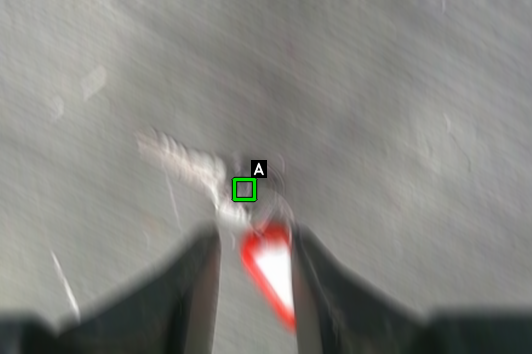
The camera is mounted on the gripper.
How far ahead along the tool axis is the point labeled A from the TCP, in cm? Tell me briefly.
The point labeled A is 2.4 cm ahead.

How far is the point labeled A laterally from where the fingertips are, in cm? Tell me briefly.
Close to 0.3 cm to the left.

